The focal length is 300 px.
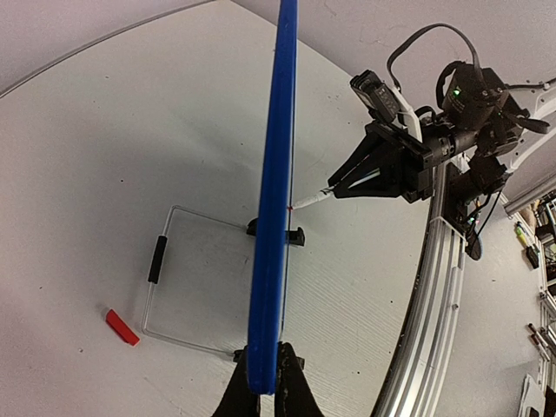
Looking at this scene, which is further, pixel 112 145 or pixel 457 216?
pixel 457 216

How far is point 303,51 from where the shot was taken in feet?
2.16

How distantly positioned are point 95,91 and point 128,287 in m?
0.31

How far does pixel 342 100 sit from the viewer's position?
1.995ft

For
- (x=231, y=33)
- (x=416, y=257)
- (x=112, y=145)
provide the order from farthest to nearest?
(x=231, y=33) > (x=416, y=257) > (x=112, y=145)

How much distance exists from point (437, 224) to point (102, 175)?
576mm

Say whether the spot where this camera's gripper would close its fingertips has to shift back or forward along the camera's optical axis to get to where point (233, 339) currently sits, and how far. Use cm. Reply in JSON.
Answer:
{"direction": "forward", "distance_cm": 20.4}

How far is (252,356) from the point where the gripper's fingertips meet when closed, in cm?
4.3

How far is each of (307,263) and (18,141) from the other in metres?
0.43

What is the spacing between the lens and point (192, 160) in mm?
391

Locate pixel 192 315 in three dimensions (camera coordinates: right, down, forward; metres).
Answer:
(-0.084, 0.120, 0.294)

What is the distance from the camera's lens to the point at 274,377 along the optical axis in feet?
0.18

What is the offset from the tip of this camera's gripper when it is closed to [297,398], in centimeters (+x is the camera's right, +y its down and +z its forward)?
(0.6, -0.5, -3.3)

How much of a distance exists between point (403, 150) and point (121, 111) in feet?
1.25

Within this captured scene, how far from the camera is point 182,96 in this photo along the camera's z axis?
441mm

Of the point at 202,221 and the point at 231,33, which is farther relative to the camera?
the point at 231,33

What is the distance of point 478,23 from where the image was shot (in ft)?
1.54

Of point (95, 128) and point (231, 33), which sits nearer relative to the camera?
point (95, 128)

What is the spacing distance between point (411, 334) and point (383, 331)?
5.1 centimetres

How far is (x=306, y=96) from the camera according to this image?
55.9 cm

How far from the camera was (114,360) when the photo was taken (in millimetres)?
240

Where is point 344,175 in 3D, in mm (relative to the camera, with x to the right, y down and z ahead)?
(81, -30, 317)

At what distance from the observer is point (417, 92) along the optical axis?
2.147ft

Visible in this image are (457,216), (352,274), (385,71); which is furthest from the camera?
(385,71)

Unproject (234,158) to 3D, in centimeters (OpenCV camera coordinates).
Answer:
(-5.1, -6.4, 41.9)

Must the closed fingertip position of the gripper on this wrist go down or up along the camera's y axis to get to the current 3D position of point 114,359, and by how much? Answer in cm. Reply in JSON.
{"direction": "down", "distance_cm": 10.5}

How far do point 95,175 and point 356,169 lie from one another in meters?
0.31
